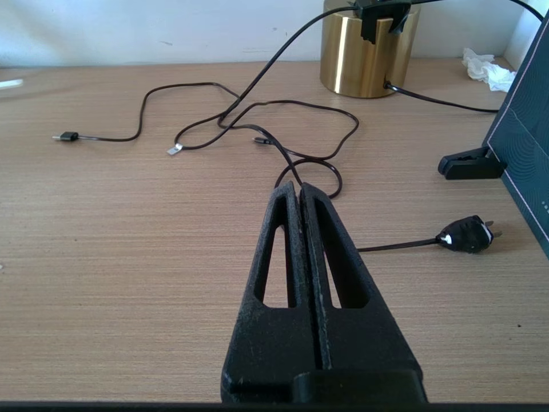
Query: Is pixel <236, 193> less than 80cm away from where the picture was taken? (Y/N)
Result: Y
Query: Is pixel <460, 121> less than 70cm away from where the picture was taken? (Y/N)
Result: Y
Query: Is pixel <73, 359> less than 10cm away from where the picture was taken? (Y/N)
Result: N
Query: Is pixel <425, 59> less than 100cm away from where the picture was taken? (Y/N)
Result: Y
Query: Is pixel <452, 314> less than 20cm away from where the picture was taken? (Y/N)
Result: N
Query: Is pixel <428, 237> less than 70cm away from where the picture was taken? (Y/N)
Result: Y
